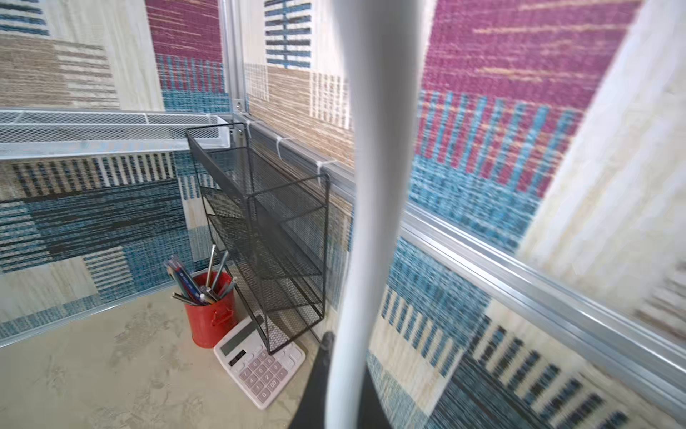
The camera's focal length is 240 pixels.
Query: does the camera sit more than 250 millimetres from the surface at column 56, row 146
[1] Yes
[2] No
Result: 1
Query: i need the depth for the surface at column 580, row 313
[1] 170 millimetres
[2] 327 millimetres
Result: 1
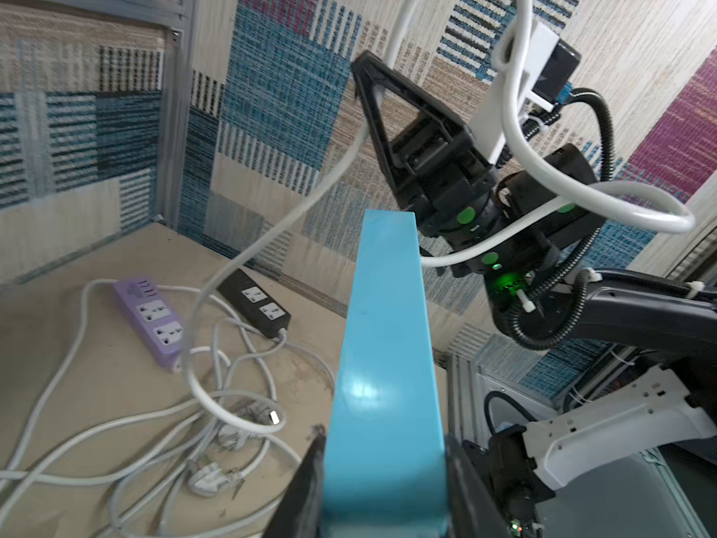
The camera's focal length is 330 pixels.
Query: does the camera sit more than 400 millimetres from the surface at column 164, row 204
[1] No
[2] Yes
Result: 2
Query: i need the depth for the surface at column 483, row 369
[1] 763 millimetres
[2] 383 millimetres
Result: 1
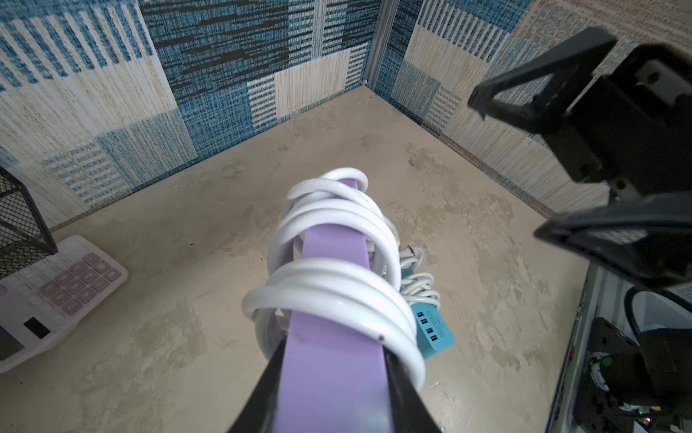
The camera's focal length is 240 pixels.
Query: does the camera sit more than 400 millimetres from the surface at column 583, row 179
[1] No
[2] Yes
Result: 1
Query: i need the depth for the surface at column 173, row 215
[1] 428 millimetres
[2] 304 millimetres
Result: 1
